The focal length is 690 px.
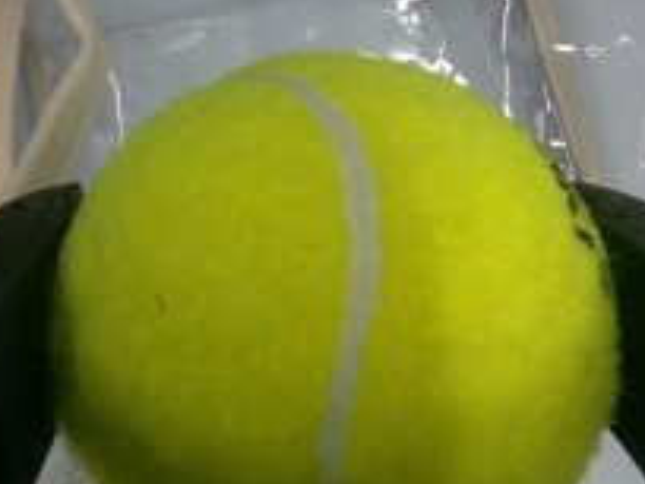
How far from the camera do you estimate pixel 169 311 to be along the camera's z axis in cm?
7.0

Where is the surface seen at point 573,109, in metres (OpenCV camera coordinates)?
(0.120, -0.064, 0.341)

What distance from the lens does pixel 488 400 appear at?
69mm

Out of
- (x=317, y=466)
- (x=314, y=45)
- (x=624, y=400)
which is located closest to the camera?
(x=317, y=466)

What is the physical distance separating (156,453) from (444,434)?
0.095 feet

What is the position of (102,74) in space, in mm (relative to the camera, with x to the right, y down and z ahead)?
(-39, -30, 119)

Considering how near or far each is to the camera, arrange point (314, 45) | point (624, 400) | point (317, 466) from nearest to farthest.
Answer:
point (317, 466), point (624, 400), point (314, 45)

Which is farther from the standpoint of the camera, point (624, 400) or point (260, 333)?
point (624, 400)

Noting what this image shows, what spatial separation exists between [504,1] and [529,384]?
310 mm

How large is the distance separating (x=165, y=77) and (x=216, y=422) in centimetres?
29.0

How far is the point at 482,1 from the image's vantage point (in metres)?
0.34

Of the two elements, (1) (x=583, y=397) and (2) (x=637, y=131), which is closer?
(1) (x=583, y=397)

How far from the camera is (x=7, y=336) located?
2.85 inches

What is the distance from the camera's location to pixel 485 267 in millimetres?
72

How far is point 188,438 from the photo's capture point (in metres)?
0.07

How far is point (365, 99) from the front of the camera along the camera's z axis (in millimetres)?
81

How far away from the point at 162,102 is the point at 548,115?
186 mm

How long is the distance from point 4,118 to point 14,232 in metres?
0.11

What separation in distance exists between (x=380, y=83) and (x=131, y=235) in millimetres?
35

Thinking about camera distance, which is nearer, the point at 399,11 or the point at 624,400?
the point at 624,400

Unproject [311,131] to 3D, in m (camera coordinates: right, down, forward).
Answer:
(-0.001, -0.012, 0.076)

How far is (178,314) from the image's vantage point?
70mm

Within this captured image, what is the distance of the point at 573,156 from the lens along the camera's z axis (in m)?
0.34
